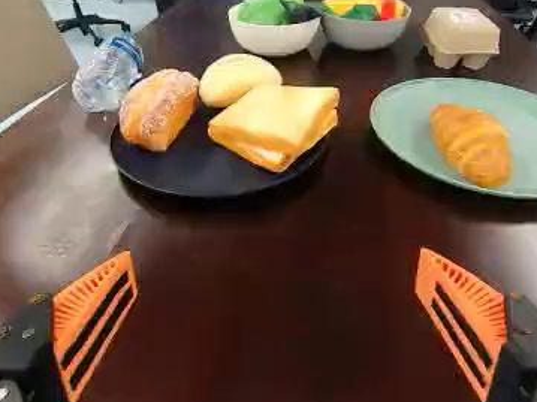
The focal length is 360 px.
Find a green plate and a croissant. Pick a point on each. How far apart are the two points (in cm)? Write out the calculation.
Green plate: pixel (404, 124), depth ≈ 43.7 cm
Croissant: pixel (471, 145), depth ≈ 36.2 cm
Gap in the image plane ≈ 5.2 cm
Depth gap = 43.7 - 36.2 = 7.5 cm
Straight-line distance = √(gap in the image plane² + depth gap²) = √(5.2² + 7.5²) = 9.1 cm
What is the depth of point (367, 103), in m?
0.50
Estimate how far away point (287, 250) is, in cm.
29.9
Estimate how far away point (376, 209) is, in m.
0.34
